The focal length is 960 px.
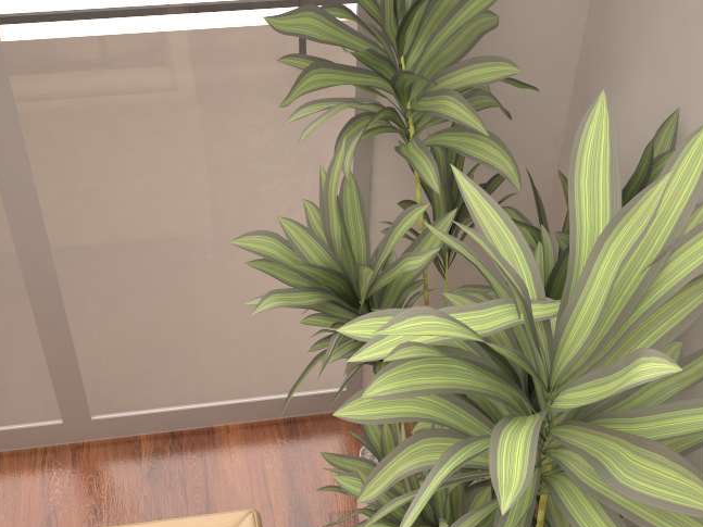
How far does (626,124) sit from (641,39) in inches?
8.6

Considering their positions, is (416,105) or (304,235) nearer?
(304,235)

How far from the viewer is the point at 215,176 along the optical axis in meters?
2.85

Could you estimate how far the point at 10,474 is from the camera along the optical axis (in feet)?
10.8

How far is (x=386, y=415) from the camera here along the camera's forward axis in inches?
56.5

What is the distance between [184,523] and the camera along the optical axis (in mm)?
2209

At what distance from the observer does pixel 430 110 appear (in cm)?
209

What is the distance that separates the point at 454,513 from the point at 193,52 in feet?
4.71

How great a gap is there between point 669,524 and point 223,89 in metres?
1.84

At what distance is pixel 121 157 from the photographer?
2758 mm

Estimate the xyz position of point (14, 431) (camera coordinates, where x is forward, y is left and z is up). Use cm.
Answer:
(332, 119, -59)

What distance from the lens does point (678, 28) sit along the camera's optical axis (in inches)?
90.0

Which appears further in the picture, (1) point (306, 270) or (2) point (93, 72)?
(2) point (93, 72)

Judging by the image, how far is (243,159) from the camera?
9.31 feet

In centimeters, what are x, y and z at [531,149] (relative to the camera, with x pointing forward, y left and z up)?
(302, -55, 35)

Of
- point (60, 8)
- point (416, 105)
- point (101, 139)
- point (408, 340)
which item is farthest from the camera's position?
point (101, 139)

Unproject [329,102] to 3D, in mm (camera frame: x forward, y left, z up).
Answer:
(2382, 53, 386)

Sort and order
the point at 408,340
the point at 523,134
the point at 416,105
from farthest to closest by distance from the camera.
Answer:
the point at 523,134, the point at 416,105, the point at 408,340

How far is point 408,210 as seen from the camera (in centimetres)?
205

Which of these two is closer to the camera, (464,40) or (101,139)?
(464,40)

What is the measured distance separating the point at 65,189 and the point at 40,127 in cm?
20

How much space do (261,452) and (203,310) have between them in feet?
2.01

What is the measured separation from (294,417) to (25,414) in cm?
96
